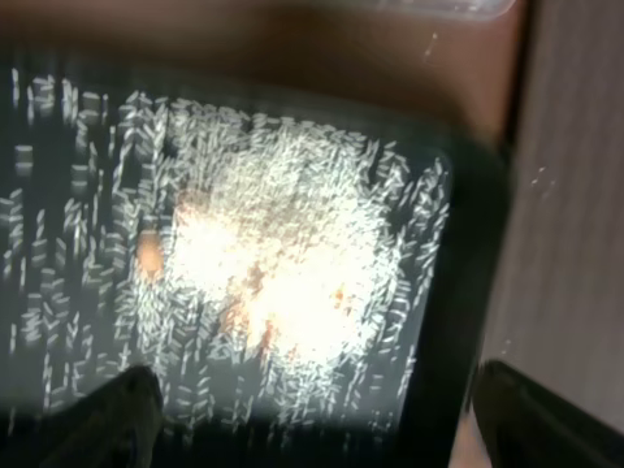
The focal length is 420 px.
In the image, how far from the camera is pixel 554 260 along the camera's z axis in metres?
0.24

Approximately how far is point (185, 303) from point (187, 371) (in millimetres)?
36

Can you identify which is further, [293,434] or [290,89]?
[293,434]

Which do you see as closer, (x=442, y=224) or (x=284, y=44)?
(x=284, y=44)

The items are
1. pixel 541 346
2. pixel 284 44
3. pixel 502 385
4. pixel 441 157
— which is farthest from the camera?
pixel 541 346

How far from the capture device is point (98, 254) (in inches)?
7.78

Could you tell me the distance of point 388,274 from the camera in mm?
222

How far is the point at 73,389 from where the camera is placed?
20.7 cm

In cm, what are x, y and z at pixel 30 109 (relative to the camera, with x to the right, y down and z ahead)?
(-12.3, -5.4, 18.3)

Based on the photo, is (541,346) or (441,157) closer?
(441,157)

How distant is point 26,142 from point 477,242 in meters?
0.21

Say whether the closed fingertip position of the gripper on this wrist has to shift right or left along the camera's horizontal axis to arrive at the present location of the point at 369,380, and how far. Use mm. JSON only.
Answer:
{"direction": "right", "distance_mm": 33}

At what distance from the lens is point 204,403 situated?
0.716 feet

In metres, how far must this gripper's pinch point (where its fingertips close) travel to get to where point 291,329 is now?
0.12

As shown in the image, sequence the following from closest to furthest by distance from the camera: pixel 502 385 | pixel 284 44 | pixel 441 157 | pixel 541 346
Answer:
pixel 502 385
pixel 284 44
pixel 441 157
pixel 541 346

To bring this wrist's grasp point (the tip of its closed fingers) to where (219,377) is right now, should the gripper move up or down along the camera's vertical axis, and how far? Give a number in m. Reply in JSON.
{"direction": "down", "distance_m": 0.040}

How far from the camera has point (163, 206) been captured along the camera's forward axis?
19.8 centimetres

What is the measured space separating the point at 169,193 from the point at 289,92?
0.240 feet

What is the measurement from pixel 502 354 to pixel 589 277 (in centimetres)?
6.7

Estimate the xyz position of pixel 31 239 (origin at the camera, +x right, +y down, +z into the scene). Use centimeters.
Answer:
(-12.8, 0.3, 19.2)

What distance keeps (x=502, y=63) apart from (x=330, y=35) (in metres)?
0.09

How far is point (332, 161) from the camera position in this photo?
207 mm

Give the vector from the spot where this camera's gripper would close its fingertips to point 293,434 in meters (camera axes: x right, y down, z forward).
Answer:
(-0.010, 0.076, 0.134)

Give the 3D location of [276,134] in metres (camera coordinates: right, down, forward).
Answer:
(-0.017, -0.047, 0.201)

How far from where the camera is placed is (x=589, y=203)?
0.23 m

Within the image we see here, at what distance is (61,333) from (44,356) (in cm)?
1.5

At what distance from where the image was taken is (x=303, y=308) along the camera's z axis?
21.5cm
